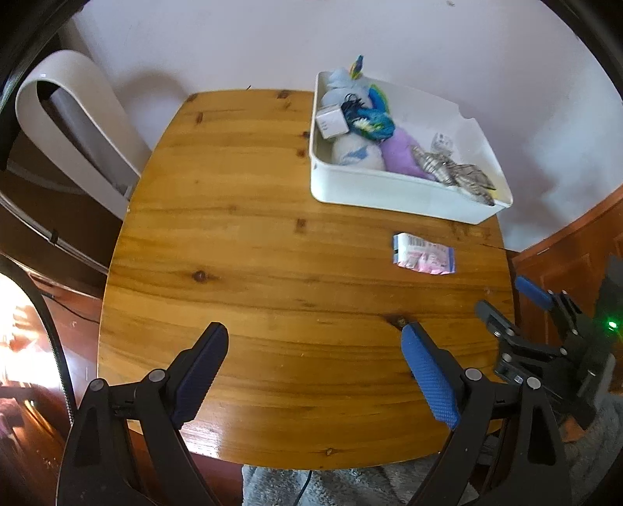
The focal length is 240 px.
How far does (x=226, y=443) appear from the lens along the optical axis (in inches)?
7.76

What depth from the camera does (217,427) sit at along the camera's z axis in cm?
20.3

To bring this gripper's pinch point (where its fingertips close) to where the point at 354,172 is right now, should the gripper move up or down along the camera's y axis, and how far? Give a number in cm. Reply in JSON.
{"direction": "up", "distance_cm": 12.7}

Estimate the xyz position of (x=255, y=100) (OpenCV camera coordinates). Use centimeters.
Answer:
(-10.5, -30.9, 38.0)

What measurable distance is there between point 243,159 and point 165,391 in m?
0.33

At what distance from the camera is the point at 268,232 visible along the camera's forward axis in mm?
288

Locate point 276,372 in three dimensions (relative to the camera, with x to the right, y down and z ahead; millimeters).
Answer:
(-36, 120, 234)

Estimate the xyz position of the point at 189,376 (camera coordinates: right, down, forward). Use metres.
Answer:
(-0.042, 0.040, 0.069)

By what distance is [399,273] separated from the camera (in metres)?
0.29

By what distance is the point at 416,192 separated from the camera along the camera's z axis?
257 millimetres

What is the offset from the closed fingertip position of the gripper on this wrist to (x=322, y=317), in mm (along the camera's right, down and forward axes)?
(14, 28, 131)

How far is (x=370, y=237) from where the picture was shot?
301 millimetres

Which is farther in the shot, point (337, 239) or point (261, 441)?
point (337, 239)

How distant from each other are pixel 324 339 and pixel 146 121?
65.3 cm

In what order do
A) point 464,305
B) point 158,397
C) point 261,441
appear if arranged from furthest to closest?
point 464,305 → point 261,441 → point 158,397

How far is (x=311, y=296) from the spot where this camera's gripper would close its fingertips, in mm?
138

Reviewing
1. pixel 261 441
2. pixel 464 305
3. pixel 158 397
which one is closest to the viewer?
pixel 158 397

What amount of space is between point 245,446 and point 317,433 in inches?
3.26

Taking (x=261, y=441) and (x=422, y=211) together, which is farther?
(x=422, y=211)

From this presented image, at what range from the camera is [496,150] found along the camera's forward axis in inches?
14.03

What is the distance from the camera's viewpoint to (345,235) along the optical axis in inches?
11.75

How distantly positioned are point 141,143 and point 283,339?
1.585 feet

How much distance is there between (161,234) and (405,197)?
1.033 ft

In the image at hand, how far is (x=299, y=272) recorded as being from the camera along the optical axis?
0.28 metres

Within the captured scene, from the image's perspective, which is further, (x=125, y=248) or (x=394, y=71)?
(x=394, y=71)

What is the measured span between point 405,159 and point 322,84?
7.60 inches

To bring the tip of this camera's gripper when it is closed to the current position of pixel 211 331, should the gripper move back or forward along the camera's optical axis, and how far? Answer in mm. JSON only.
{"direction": "back", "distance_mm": 37}
